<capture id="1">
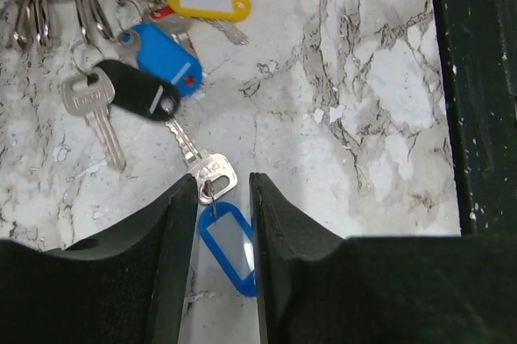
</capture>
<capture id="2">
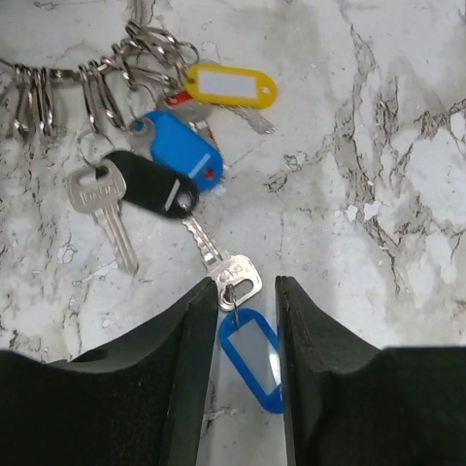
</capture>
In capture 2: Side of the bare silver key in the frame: left.
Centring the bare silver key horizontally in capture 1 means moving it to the right.
